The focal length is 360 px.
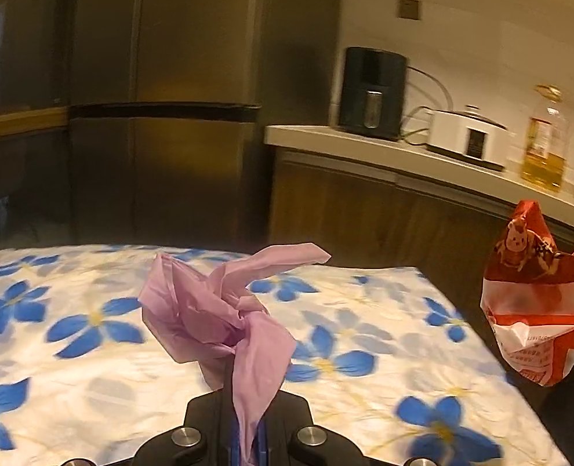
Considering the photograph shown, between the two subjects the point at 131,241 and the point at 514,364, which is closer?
the point at 514,364

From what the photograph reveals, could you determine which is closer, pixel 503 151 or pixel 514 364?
pixel 514 364

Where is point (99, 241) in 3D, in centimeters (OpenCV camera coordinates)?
(-64.6, 1.7, 112.3)

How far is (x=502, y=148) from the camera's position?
949mm

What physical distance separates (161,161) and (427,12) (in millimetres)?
1138

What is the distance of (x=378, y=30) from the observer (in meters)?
1.22

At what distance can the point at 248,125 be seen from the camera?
83.4cm

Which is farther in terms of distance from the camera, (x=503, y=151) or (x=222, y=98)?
(x=503, y=151)

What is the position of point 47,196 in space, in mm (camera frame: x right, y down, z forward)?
(-884, -167, 1125)

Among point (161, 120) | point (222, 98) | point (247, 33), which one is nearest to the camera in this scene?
point (247, 33)

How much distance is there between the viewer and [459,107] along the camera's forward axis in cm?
118.4

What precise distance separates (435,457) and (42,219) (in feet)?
4.59

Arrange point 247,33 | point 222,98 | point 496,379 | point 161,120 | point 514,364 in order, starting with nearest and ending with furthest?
point 514,364, point 496,379, point 247,33, point 222,98, point 161,120

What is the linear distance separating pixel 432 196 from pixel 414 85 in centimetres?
64.5

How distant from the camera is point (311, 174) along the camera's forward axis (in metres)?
0.92

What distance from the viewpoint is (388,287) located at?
1.657 feet

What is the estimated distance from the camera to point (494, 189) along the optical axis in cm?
73.3

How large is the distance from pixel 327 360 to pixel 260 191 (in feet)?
2.29

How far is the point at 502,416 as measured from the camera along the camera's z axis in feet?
0.85

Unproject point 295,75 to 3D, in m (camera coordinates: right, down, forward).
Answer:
(0.036, -0.477, 1.013)

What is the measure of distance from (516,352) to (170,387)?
234mm

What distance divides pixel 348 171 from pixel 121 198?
0.67 meters

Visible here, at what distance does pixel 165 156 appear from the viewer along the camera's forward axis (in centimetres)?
91.4
